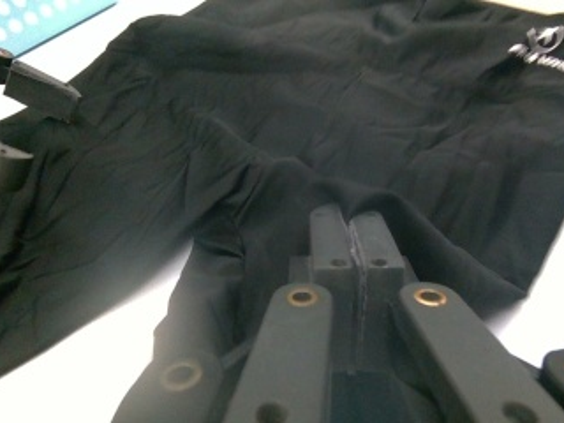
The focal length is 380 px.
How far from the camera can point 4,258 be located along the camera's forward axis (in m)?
0.218

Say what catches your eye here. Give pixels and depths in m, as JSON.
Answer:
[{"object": "small white logo", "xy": [541, 46], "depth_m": 0.252}]

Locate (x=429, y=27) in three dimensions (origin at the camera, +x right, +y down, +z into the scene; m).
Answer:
(0.106, -0.133, 0.268)

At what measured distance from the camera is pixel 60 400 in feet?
0.578

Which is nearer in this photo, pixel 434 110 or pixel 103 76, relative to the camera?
pixel 434 110

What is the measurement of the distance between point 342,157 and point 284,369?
0.582 feet

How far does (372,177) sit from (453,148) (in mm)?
49

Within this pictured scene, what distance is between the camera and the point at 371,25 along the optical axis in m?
0.296

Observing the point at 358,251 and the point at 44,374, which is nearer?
the point at 358,251

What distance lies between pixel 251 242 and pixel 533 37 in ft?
0.805

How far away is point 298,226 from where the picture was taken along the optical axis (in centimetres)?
18.1

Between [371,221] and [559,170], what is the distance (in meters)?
0.153

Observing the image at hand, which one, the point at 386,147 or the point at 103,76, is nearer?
the point at 386,147

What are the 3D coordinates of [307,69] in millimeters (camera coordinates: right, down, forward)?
(19, -102, 274)

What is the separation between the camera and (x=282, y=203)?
19.2 cm

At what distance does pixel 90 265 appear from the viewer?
0.210 meters

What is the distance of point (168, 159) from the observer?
24.5 cm

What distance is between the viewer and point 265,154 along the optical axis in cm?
23.2
